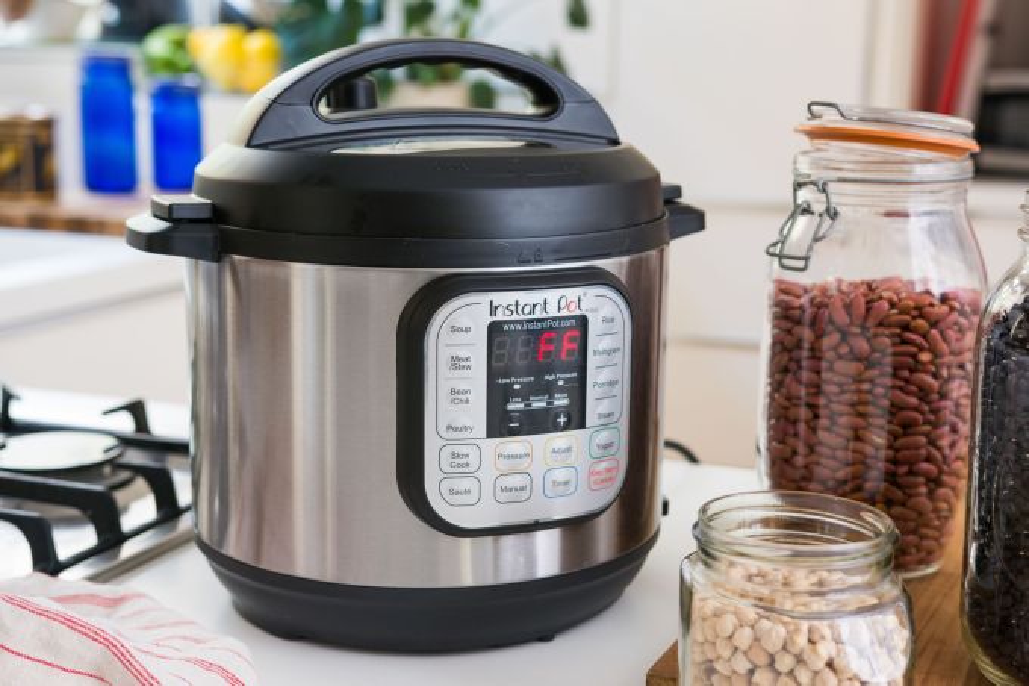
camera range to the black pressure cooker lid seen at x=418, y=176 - 1.00 meters.
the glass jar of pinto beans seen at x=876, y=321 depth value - 1.13 meters.
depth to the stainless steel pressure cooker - 1.00 meters.
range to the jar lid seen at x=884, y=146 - 1.12 meters.
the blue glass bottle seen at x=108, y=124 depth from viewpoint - 2.58 meters.
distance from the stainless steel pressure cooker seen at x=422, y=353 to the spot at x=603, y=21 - 1.84 meters.
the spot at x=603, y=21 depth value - 2.78 meters.
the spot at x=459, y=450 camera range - 1.02 meters.
